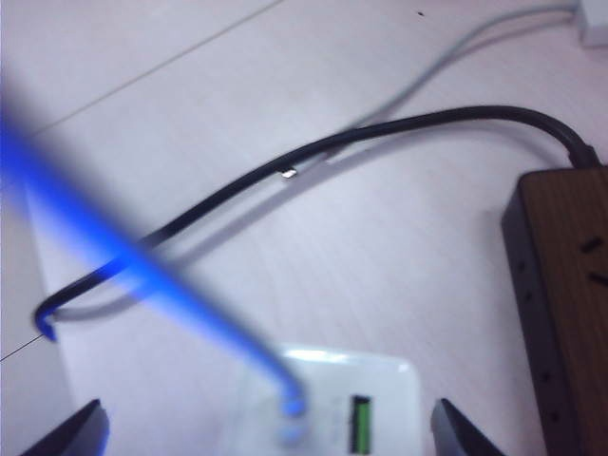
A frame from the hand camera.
Operator: Kindly provide the distance between the surface at (472, 212) and the surface at (255, 233). No need to be exact. Tell me briefly.
Robot: Roughly 108 mm.
Operator: From this vantage point, how far off is the surface at (218, 78)? No need to be exact. Answer in a sentence.
Robot: It's 296 mm away.
Operator: Looking at this photo, is the surface at (82, 57) farther from the camera than the surface at (346, 88)? True or false?
Robot: True
Operator: Work out how far the surface at (255, 233) is from the camera's viewpoint. No need to be exact. Answer in a sentence.
Robot: It's roughly 225 mm from the lens.
Operator: From the camera, how far is the surface at (455, 134)? No need to be exact. Answer in a sentence.
Robot: I'd say 231 mm.
Operator: How far is the surface at (472, 212) from where the picture was taken? No need to be exact. Answer in a sentence.
Robot: It's about 206 mm away.
